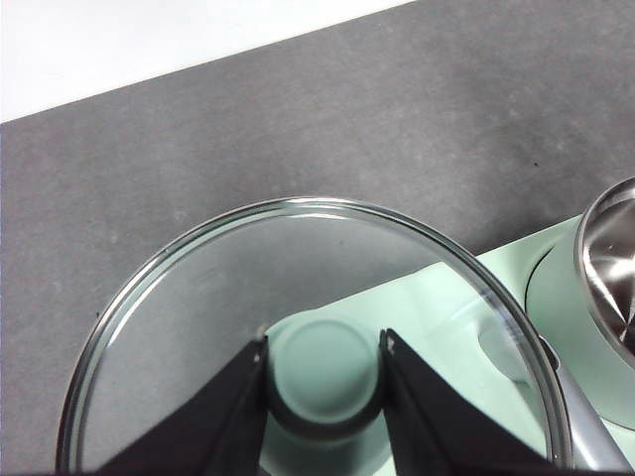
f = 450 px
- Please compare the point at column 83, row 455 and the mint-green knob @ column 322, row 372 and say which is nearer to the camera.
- the mint-green knob @ column 322, row 372
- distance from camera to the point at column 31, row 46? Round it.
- approx. 0.44 m
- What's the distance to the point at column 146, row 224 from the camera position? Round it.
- approx. 0.45 m
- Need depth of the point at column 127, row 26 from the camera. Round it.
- approx. 0.47 m
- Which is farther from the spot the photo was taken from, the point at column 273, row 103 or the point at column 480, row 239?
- the point at column 273, row 103
